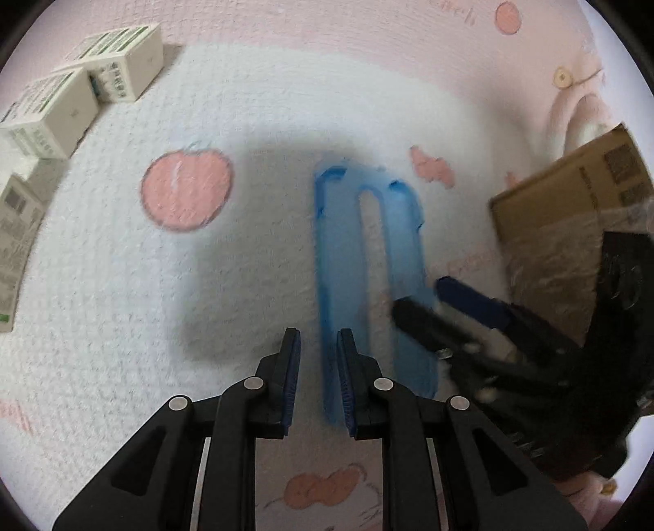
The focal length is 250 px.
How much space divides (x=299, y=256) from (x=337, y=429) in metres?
0.109

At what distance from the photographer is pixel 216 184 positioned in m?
0.137

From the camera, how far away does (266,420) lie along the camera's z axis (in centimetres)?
6.6

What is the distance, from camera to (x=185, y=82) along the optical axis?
5.40 inches

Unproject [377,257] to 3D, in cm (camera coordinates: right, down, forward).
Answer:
(3.3, -1.0, 15.7)

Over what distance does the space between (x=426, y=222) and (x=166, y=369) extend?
197 millimetres

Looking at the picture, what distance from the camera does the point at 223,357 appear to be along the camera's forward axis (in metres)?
0.124

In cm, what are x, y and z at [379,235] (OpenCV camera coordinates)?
(3.6, -2.5, 16.1)

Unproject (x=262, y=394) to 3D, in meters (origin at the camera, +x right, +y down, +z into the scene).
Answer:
(-0.020, 0.039, 0.073)

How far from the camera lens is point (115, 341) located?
0.104 metres

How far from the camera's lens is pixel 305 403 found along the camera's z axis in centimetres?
13.1

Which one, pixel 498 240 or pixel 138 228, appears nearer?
pixel 138 228

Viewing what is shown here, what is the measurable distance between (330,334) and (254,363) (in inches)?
1.80

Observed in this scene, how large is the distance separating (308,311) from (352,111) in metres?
0.162

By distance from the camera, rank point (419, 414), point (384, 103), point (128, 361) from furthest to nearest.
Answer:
point (384, 103)
point (128, 361)
point (419, 414)

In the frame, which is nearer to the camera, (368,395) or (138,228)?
(368,395)

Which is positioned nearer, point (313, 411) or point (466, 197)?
point (313, 411)

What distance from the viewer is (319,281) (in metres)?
0.145

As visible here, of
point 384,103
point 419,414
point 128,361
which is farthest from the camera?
point 384,103

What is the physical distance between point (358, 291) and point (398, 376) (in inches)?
2.38

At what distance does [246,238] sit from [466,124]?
0.268 metres

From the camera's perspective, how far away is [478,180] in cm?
20.5

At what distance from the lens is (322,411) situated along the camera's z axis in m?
0.133
